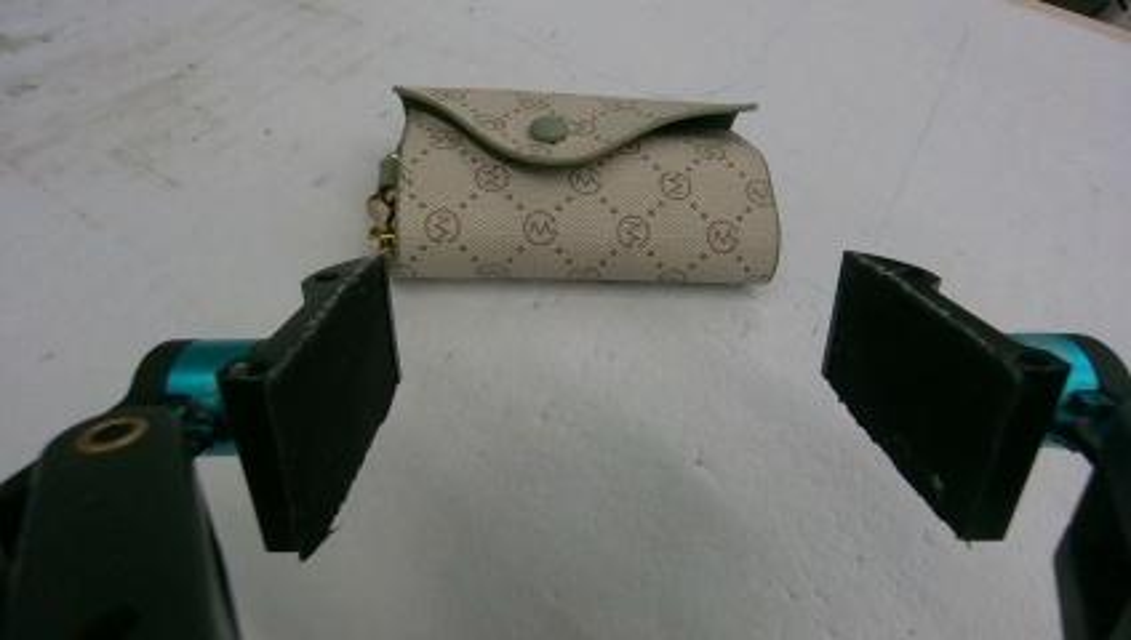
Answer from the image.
The object referred to as the grey-beige patterned fabric key pouch at (548, 185) is roughly 11 cm long.
